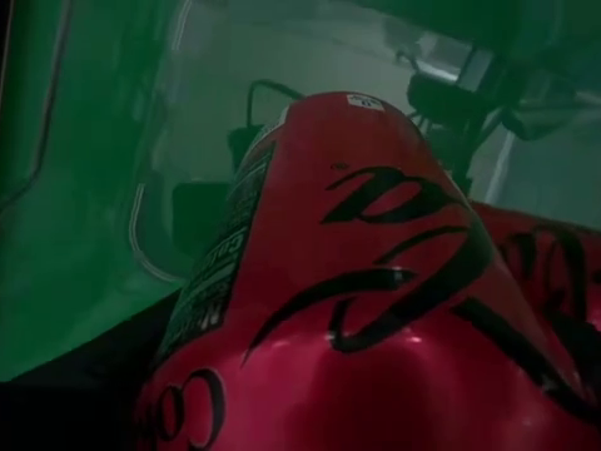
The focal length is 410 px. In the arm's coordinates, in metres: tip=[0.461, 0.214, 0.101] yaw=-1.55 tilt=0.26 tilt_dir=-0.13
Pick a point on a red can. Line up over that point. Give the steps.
Red can: pixel (359, 340)
Going straight down, the gripper lands at: (332, 299)
Offset right in the image ≈ -0.004 m
Offset up in the image ≈ 0.010 m (measured parallel to the ground, though from here the point appears below the landing spot)
Image right, in the arm's axes = (cos(yaw), sin(yaw)) = (cos(-1.55), sin(-1.55)) = (0.021, -1.000)
Image up, in the arm's axes = (-sin(yaw), cos(yaw)) = (1.000, 0.021)
Move = offset right · image right + offset up · image up = -0.004 · (0.021, -1.000) + 0.010 · (1.000, 0.021) = (0.010, 0.004) m
New position = tip + move = (0.461, 0.214) + (0.010, 0.004) = (0.471, 0.218) m
Length of the move = √(0.010² + 0.004²) = 0.011 m
Lined up already (within 0.02 m)? 0.011 < 0.02, so yes
